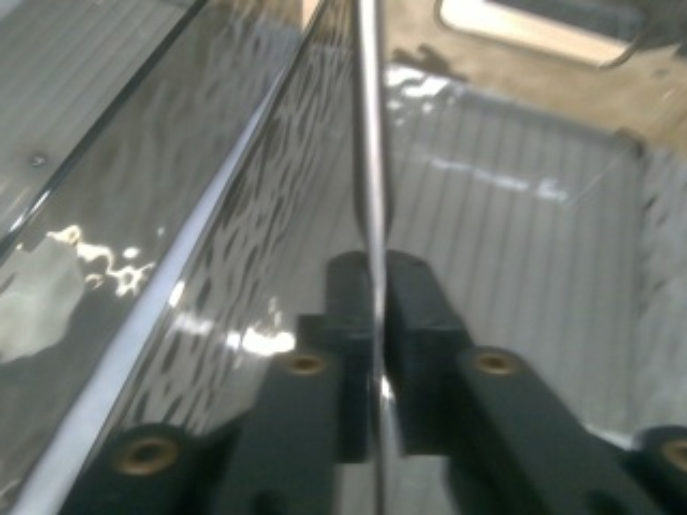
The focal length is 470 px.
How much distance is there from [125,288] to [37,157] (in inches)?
3.54

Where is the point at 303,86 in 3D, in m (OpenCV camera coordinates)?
(-0.013, -0.057, 0.154)

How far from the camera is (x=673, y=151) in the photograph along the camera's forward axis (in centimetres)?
20.8

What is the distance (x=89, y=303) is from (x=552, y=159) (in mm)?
208

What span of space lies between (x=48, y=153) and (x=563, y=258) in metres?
0.234

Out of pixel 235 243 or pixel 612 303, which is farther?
pixel 612 303

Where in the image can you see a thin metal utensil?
[370, 162]

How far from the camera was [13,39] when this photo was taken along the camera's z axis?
233 millimetres

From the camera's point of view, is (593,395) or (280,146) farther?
(593,395)

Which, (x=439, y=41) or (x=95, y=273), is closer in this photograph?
(x=95, y=273)

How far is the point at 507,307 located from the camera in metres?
0.193

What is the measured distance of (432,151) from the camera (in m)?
0.223

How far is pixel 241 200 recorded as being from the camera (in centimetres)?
13.0

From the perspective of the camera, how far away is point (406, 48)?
23.2 cm

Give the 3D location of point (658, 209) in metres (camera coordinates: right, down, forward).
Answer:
(0.137, -0.021, 0.205)

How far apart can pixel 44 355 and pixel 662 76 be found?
10.18 inches

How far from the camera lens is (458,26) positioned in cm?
21.3

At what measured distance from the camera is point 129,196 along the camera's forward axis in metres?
0.149
